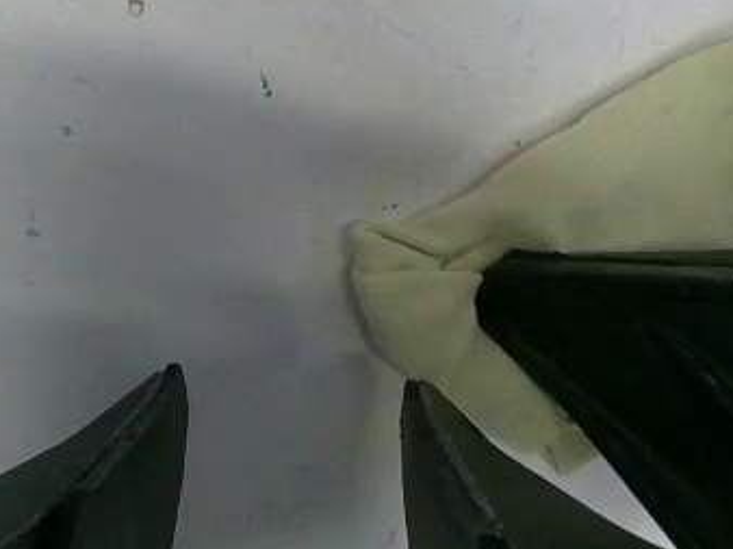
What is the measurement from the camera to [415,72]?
16.5cm

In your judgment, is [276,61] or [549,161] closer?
[276,61]

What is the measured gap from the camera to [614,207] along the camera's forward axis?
0.186 m

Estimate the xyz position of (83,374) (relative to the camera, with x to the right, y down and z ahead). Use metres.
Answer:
(-0.049, 0.017, 0.145)

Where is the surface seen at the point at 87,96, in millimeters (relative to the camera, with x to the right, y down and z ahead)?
(-45, -29, 136)

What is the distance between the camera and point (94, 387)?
0.482 feet

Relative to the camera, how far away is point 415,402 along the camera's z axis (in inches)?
5.09

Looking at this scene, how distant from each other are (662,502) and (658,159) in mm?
76

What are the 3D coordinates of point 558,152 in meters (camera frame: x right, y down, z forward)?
(0.040, -0.025, 0.180)

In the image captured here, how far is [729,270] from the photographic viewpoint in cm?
15.3

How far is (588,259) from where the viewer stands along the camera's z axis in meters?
0.170

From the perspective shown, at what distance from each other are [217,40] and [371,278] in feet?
0.172

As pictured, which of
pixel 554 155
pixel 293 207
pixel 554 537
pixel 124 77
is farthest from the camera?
pixel 554 155

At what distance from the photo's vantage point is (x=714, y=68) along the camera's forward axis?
196 mm

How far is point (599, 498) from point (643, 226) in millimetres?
75

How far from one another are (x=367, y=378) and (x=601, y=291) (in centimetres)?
5.0

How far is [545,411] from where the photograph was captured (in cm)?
19.2

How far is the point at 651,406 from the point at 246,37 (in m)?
0.099

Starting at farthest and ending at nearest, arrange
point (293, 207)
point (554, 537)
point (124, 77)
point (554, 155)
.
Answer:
1. point (554, 155)
2. point (293, 207)
3. point (124, 77)
4. point (554, 537)

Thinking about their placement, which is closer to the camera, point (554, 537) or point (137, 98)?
point (554, 537)

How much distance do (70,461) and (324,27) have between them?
3.57 inches

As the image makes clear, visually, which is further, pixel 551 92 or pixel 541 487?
pixel 551 92

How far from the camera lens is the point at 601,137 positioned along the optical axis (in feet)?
0.606
